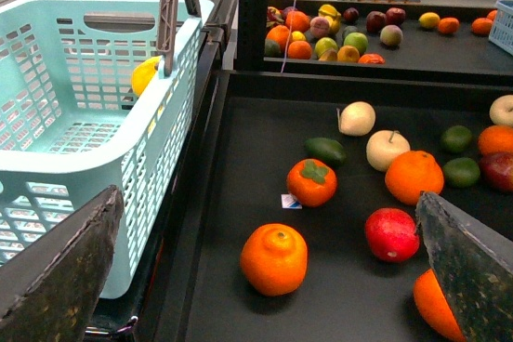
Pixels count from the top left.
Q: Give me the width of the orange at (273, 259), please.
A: about 91 mm
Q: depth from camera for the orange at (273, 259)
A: about 473 mm
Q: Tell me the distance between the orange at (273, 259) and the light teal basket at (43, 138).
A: about 367 mm
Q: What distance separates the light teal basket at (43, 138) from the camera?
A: about 535 mm
